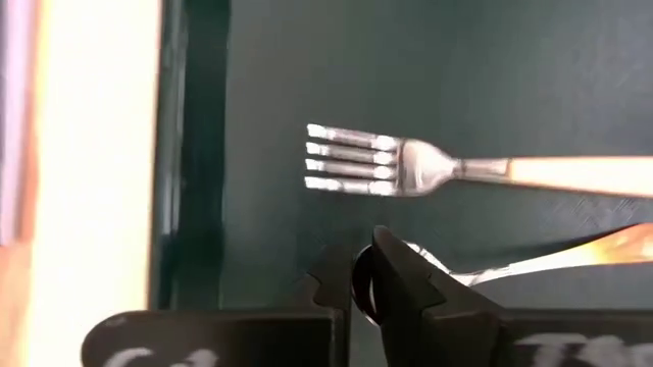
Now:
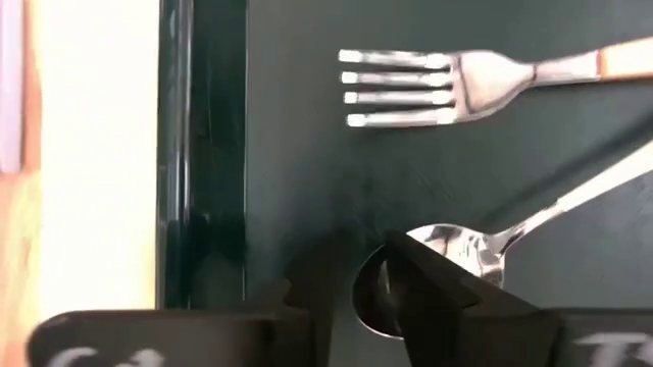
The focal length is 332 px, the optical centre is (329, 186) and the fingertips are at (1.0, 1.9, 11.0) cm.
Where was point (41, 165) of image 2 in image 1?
[34, 235]
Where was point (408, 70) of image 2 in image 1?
[361, 148]
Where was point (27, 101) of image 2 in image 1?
[24, 185]
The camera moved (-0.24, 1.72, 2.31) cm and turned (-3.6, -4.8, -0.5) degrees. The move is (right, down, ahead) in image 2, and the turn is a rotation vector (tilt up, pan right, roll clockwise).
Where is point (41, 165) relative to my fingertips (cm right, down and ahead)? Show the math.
Same point in image 1: (34, 235)
Lens distortion: small
With the camera's turn undone = (34, 235) rotated by (3.6, 4.8, 0.5) degrees = (82, 209)
Parallax in y = 209 - 165 = 44 px
Pixels from centre = 209 - 186 = 23 px
Depth = (focal length · move down - pixels from centre · move ahead) / parallax = (332 · 1.72 - 23 · 2.31) / 44 = (571.04 - 53.13) / 44 = 517.91 / 44 = 11.8 cm
Right of the camera ≈ -10.4 cm
Down from the camera ≈ -0.8 cm
Offset = (right, down, depth) - fingertips = (-10.4, -0.8, 11.8) - (1.0, 1.9, 11.0) = (-11.4, -2.7, 0.8) cm
Would closing now pinch that exact spot? no
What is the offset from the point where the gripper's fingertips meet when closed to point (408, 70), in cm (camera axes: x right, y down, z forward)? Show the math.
Same point in image 1: (361, 148)
Lens distortion: small
With the camera's turn undone = (361, 148) rotated by (3.6, 4.8, 0.5) degrees = (390, 127)
Parallax in y = 127 - 70 = 57 px
Pixels from centre = 127 - 186 = -59 px
Depth = (focal length · move down - pixels from centre · move ahead) / parallax = (332 · 1.72 - (-59) · 2.31) / 57 = (571.04 - (-136.29)) / 57 = 707.33 / 57 = 12.4 cm
Right of the camera = (x - centre x) · depth / focal length = (408 - 329) · 12.4 / 332 = 3.0 cm
Down from the camera = (y - centre y) · depth / focal length = (70 - 186) · 12.4 / 332 = -4.3 cm
Offset = (right, down, depth) - fingertips = (3.0, -4.3, 12.4) - (1.0, 1.9, 11.0) = (2.0, -6.2, 1.4) cm
Would closing now pinch that exact spot? no
